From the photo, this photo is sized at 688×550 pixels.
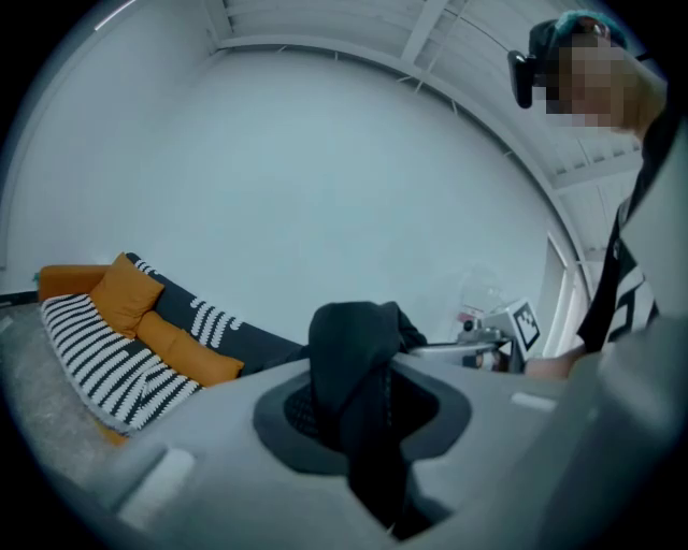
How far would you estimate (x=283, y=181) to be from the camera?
0.763 m

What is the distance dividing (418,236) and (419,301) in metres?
0.371

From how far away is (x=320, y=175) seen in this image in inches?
31.21

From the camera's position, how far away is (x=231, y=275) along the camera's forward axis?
2.401 ft

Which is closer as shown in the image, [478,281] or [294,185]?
[294,185]

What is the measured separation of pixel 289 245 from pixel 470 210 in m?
1.191

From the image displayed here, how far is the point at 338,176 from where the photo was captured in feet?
2.648

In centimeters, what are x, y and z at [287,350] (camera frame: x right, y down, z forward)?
(-31.5, 38.4, 74.0)

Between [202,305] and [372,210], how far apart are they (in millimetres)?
1038

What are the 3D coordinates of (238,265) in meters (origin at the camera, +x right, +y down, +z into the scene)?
(-0.577, -0.044, 0.737)

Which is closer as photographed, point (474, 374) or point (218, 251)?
point (474, 374)

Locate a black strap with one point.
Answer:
(355, 387)

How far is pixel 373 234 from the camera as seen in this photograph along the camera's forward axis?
33.11 inches

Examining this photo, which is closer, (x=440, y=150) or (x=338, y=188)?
(x=338, y=188)

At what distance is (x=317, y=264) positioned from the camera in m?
0.801

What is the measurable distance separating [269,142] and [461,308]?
1528 mm

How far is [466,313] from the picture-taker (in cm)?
85.4

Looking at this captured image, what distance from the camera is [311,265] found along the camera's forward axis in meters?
0.796
